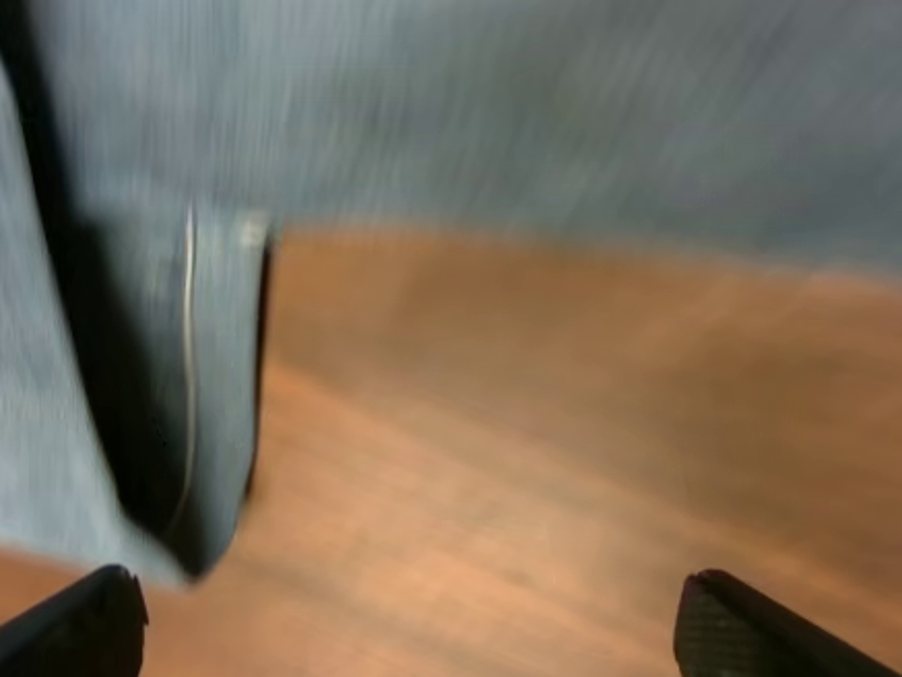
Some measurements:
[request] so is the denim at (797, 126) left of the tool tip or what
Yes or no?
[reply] no
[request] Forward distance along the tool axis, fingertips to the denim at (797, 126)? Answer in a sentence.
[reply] The gripper's remaining advance to be level with the denim at (797, 126) is 66 millimetres.
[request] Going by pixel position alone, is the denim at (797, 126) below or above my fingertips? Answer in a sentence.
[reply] The denim at (797, 126) appears above the fingertips in the photo.
